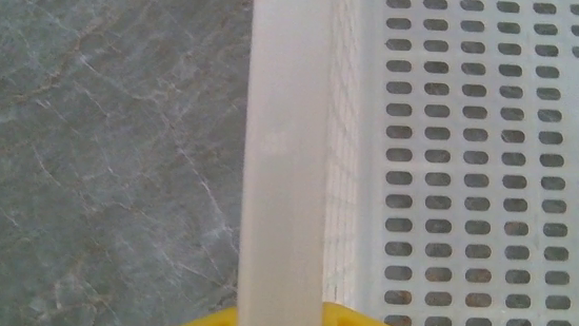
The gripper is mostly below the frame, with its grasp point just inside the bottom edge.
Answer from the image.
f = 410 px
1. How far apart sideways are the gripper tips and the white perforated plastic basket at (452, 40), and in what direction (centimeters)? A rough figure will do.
7 centimeters to the right
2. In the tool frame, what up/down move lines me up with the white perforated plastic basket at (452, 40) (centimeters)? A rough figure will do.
5 centimeters up
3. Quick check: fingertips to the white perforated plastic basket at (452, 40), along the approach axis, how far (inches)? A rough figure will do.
around 4 inches
